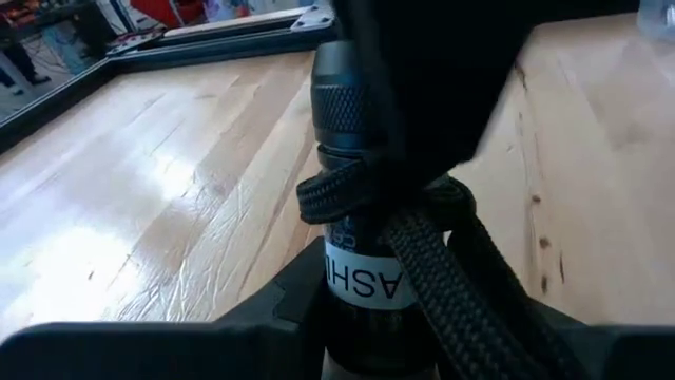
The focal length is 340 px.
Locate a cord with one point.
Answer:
(422, 253)

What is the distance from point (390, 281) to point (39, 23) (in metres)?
3.713

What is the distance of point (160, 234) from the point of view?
0.709ft

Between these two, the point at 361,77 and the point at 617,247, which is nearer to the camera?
the point at 361,77

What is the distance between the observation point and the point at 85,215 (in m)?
0.249

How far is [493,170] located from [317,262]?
145 mm

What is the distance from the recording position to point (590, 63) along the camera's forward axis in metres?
0.251

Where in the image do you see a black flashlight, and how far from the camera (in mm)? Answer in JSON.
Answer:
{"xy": [364, 212], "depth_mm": 69}

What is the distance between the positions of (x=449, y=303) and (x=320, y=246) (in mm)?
48

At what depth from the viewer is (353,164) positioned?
66 mm

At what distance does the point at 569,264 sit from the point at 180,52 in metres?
0.487

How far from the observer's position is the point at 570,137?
0.655 ft

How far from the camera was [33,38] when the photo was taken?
262.5 cm

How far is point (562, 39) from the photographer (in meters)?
0.287

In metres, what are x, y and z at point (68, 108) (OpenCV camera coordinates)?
(-0.343, -0.106, 0.426)

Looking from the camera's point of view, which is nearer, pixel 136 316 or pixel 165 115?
pixel 136 316

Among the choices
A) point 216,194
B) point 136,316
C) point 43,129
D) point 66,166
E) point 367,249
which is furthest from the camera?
point 43,129

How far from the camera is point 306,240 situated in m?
0.187

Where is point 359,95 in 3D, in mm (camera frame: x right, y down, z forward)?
(4, -18, 65)
